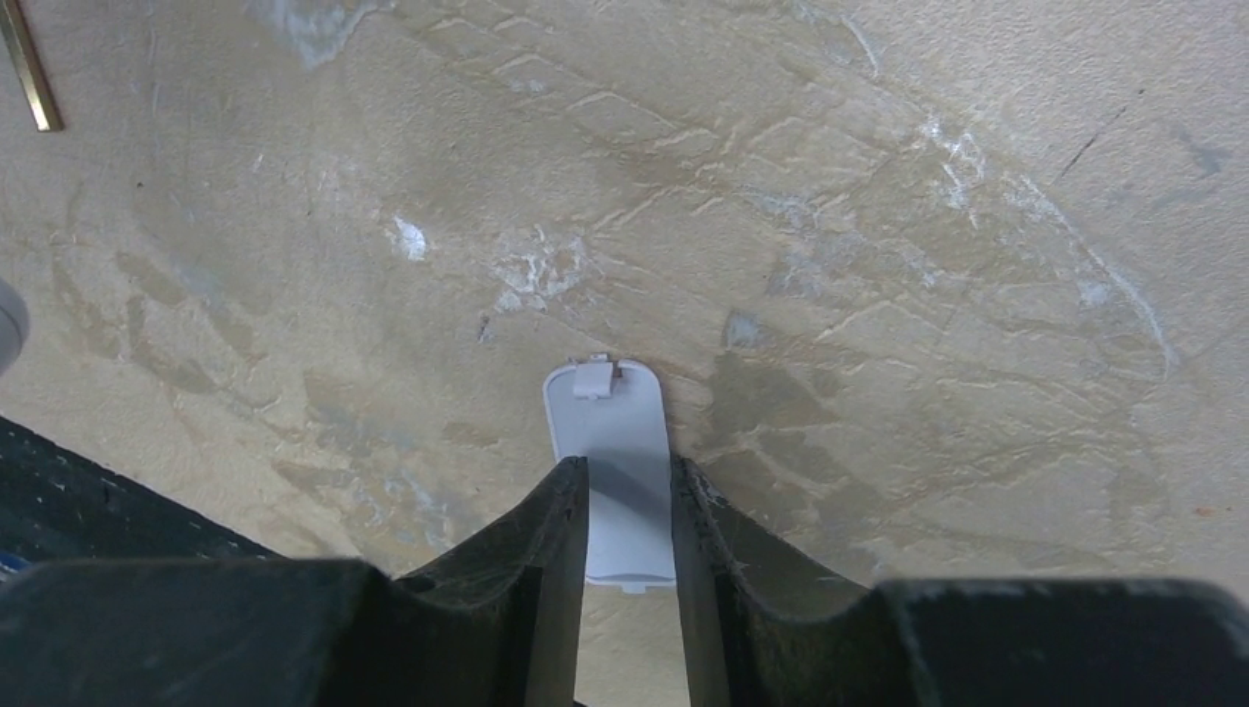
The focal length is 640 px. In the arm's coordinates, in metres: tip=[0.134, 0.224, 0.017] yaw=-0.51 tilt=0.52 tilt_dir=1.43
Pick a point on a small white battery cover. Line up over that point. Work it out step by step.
Small white battery cover: pixel (606, 414)
Going straight down, the gripper lands at: (631, 466)
Error right in the picture ≈ -0.006 m
Error up in the picture ≈ 0.013 m
Picture right, in the arm's axes = (cos(yaw), sin(yaw)) = (cos(-0.51), sin(-0.51)) = (0.873, -0.488)
Picture up, in the arm's axes = (-sin(yaw), cos(yaw)) = (0.488, 0.873)
Move = error right × picture right + error up × picture up = -0.006 × (0.873, -0.488) + 0.013 × (0.488, 0.873) = (0.001, 0.014) m
New position = tip + move = (0.134, 0.224) + (0.001, 0.014) = (0.135, 0.238) m
Distance to move = √(0.001² + 0.014²) = 0.014 m
Lined up already (within 0.02 m)? 0.014 < 0.02, so yes
